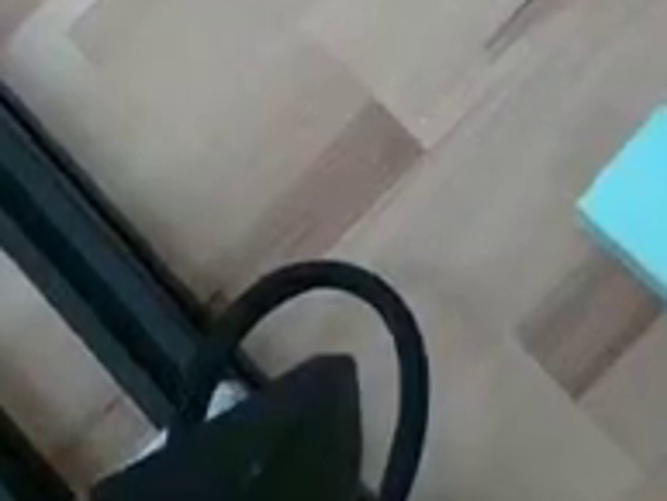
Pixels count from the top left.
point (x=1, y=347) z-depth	292 mm
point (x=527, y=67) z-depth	252 mm
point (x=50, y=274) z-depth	271 mm
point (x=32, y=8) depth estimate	294 mm
